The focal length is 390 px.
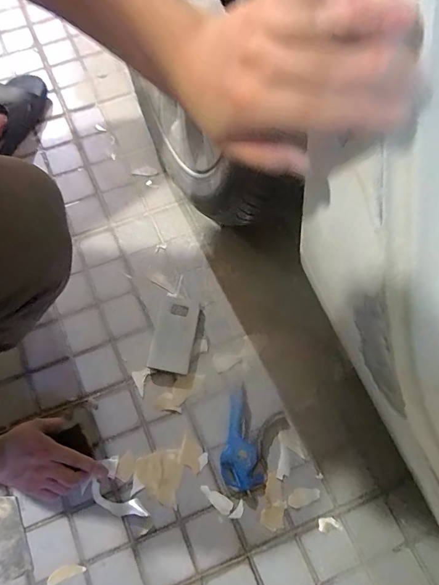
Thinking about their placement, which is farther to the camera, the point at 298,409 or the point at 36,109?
the point at 36,109

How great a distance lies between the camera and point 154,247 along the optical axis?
28.27 inches

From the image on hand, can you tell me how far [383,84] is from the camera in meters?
0.218

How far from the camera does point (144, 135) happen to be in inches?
32.22

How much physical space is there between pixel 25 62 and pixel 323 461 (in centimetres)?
102.3

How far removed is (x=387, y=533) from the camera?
0.548 m

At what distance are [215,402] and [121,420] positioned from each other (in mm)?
153

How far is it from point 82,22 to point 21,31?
80.2cm

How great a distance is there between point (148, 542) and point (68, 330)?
357 mm

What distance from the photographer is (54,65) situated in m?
0.871

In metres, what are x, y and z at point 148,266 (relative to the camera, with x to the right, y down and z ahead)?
(-0.134, -0.040, 0.699)

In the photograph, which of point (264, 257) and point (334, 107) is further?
point (264, 257)

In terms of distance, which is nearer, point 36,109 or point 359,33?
point 359,33

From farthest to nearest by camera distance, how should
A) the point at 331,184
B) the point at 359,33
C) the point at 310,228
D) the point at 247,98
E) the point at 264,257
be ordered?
1. the point at 264,257
2. the point at 310,228
3. the point at 331,184
4. the point at 247,98
5. the point at 359,33

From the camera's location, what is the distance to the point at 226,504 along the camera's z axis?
54.3 centimetres

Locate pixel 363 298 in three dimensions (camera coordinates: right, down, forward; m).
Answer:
(0.110, 0.008, 0.319)

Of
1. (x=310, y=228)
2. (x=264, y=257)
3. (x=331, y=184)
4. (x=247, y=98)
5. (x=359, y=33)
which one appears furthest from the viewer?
(x=264, y=257)

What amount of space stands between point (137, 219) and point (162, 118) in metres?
0.176

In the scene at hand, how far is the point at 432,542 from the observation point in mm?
540

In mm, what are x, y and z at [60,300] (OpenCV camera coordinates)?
(-284, 19, 657)

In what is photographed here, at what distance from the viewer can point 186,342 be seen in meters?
0.631

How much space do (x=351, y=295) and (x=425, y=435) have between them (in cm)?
13.1

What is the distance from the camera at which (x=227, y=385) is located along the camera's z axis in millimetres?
623
